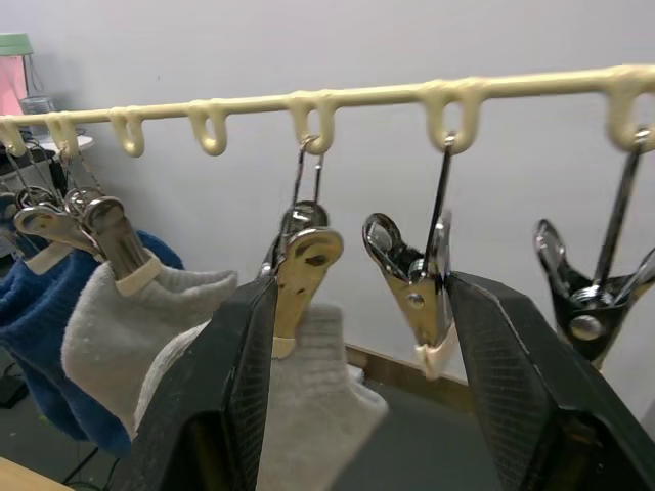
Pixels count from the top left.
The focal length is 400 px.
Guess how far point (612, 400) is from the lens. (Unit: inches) Roughly 2.4 in from the viewpoint.
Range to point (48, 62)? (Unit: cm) That's 92.9 cm.
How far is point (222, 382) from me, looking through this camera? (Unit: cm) Its depth is about 6.4 cm.
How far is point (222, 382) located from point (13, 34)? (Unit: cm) I get 111.6 cm.
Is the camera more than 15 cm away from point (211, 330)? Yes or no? No.
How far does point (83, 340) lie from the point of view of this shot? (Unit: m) It's 0.156 m away.
